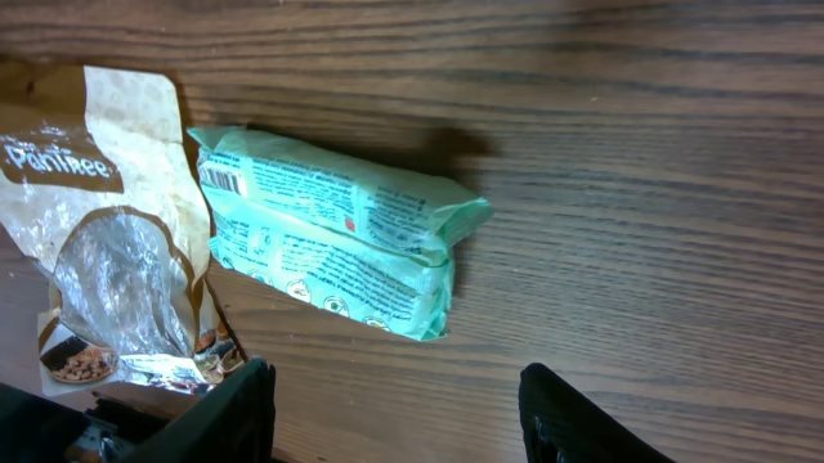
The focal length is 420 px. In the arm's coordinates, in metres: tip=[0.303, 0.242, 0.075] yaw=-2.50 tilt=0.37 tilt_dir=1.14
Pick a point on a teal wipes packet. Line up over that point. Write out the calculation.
Teal wipes packet: pixel (341, 226)
Going straight down, the gripper lands at: (464, 240)
Error right in the image ≈ -0.048 m
Error up in the image ≈ -0.005 m (measured parallel to the ground, though from here the point appears above the landing spot)
Image right, in the arm's axes = (cos(yaw), sin(yaw)) = (cos(-2.50), sin(-2.50)) = (-0.801, -0.598)
Image up, in the arm's axes = (-sin(yaw), cos(yaw)) = (0.598, -0.801)
Move = error right · image right + error up · image up = -0.048 · (-0.801, -0.598) + (-0.005) · (0.598, -0.801) = (0.035, 0.033) m
Target = tip + move = (0.303, 0.242) + (0.035, 0.033) = (0.338, 0.275) m
Distance to move = √(0.035² + 0.033²) = 0.048 m
Already lined up (within 0.02 m)? 0.048 ≥ 0.02, so no
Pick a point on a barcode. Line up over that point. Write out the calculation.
Barcode: pixel (222, 179)
Going straight down, the gripper lands at: (464, 240)
Error right in the image ≈ -0.097 m
Error up in the image ≈ 0.007 m
Image right, in the arm's axes = (cos(yaw), sin(yaw)) = (cos(-2.50), sin(-2.50)) = (-0.801, -0.598)
Image up, in the arm's axes = (-sin(yaw), cos(yaw)) = (0.598, -0.801)
Move = error right · image right + error up · image up = -0.097 · (-0.801, -0.598) + 0.007 · (0.598, -0.801) = (0.082, 0.052) m
Target = tip + move = (0.303, 0.242) + (0.082, 0.052) = (0.385, 0.294) m
Distance to move = √(0.082² + 0.052²) = 0.097 m
Already lined up (within 0.02 m)? 0.097 ≥ 0.02, so no
